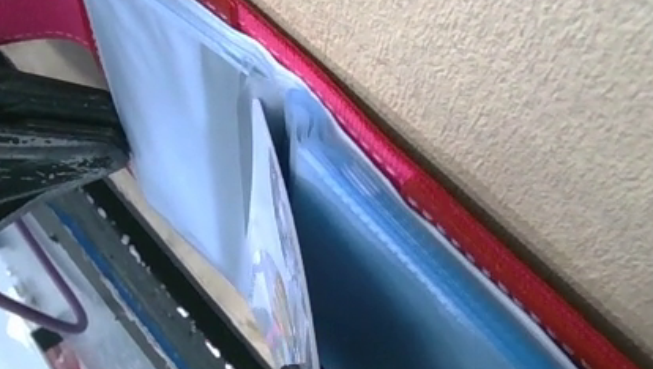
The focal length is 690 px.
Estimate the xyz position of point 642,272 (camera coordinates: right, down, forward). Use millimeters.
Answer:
(39, 11, 83)

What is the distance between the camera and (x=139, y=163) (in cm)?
18.9

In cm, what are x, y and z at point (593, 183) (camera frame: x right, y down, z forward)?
(3.2, 0.0, 8.2)

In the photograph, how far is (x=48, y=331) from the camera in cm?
75.5

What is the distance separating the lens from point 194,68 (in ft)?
0.45

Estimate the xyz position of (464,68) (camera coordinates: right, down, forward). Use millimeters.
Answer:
(18, -15, 89)

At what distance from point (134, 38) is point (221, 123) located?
2.7cm

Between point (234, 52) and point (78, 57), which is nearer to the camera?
point (234, 52)

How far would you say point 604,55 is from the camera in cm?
7.2

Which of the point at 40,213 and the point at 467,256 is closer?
the point at 467,256

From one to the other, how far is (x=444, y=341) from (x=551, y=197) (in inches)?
1.19

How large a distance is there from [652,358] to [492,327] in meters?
0.02

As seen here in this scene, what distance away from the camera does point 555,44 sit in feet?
0.25

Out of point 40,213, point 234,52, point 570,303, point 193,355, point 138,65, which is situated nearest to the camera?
point 570,303

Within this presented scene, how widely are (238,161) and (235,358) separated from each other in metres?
0.13

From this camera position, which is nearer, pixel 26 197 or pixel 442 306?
pixel 442 306

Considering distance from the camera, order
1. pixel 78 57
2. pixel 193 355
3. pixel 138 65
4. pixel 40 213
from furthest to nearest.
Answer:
1. pixel 40 213
2. pixel 193 355
3. pixel 78 57
4. pixel 138 65

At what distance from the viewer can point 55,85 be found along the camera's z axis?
7.10 inches

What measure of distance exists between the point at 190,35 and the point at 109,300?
25.8 cm

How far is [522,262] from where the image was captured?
9.9cm

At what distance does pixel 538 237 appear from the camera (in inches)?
3.71

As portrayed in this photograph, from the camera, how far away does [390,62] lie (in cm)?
10.0
